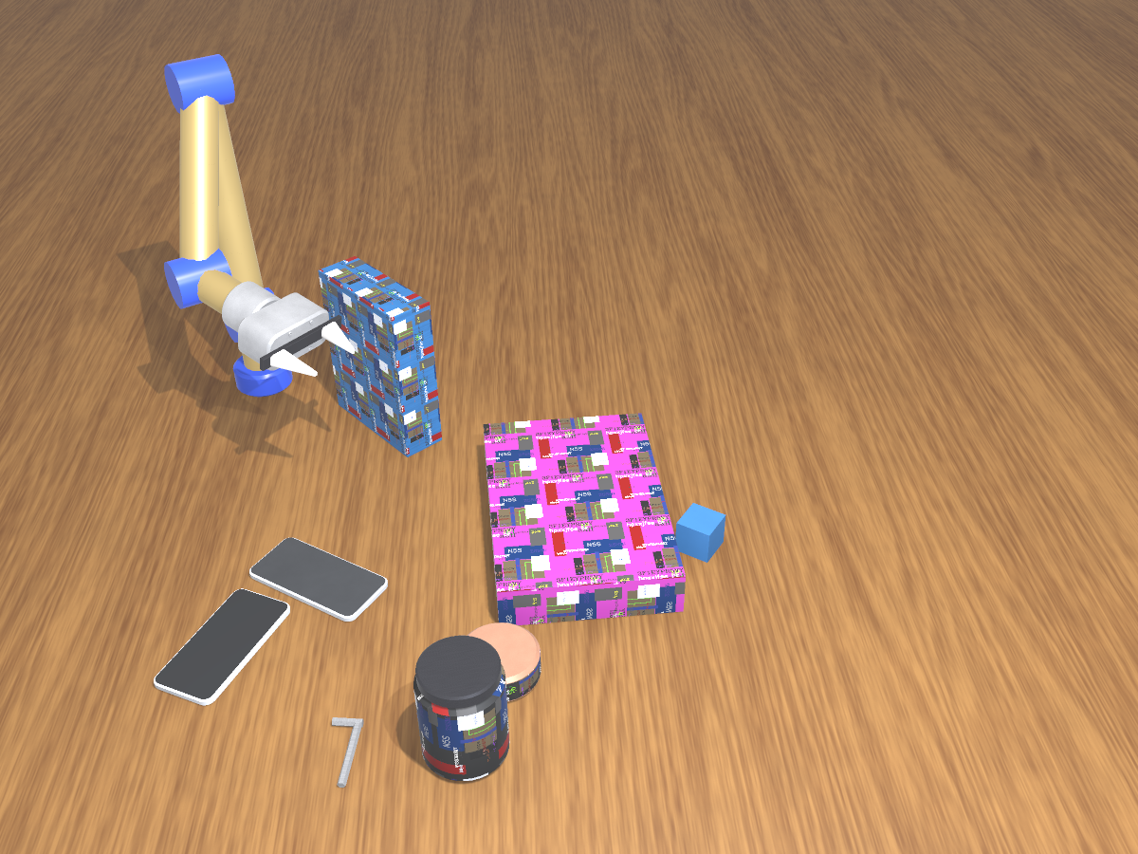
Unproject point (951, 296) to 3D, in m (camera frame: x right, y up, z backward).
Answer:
(0.600, 0.204, -1.832)

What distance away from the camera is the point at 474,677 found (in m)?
1.056

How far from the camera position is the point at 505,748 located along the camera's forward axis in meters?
1.116

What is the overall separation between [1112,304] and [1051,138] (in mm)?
663

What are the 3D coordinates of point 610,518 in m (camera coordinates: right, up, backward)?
(0.047, -0.104, -1.328)

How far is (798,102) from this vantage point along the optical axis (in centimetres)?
249.8

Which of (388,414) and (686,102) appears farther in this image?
(686,102)

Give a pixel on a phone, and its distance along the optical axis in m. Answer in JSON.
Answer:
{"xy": [319, 579], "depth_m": 1.319}

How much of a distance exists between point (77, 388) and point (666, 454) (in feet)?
2.736

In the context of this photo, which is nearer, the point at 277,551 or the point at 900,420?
the point at 277,551

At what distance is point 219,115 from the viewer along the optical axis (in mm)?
1431

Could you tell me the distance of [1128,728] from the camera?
1.151 metres

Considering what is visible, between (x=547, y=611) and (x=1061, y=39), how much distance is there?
2.273m

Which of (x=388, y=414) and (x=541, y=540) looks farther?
(x=388, y=414)

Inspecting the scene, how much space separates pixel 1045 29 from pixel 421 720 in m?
2.549

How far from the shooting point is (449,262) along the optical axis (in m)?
1.937

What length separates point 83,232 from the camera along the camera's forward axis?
203.5 cm

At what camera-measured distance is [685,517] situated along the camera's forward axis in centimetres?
134.7
